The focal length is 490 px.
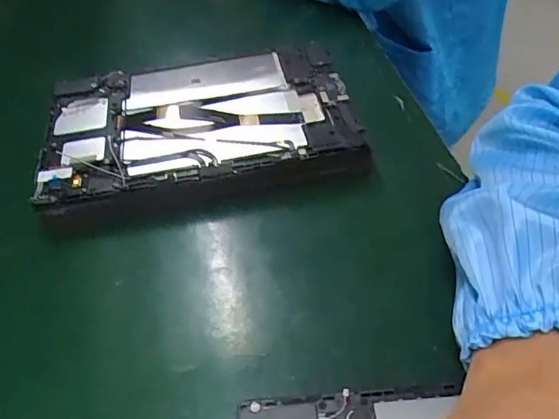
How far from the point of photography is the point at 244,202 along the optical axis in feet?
1.168

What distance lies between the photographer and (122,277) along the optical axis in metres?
0.327

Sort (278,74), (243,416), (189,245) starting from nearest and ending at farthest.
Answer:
(243,416) < (189,245) < (278,74)

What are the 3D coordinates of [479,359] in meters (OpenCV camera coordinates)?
(0.088, 0.066, 0.216)

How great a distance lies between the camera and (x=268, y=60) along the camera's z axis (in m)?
0.431

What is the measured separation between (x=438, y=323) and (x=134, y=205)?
0.214 meters

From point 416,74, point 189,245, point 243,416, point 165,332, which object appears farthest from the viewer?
point 416,74

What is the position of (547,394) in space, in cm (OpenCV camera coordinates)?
(10.2, 7.0, 18.6)

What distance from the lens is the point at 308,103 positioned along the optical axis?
391 millimetres

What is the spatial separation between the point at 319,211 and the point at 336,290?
70mm

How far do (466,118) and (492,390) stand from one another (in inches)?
32.49

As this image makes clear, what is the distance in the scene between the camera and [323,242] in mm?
344

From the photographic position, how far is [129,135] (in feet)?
1.242

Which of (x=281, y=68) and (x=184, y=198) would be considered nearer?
(x=184, y=198)

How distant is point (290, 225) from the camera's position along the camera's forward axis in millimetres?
350

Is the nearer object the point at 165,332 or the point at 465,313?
the point at 465,313

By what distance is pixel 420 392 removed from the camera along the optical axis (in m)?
0.241

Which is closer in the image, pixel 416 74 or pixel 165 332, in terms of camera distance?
pixel 165 332

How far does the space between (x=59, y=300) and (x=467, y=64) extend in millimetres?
745

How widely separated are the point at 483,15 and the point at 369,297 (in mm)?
656

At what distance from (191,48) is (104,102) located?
1.900ft

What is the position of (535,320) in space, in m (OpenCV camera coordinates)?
(0.109, 0.047, 0.209)

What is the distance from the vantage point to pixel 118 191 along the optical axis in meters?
0.339
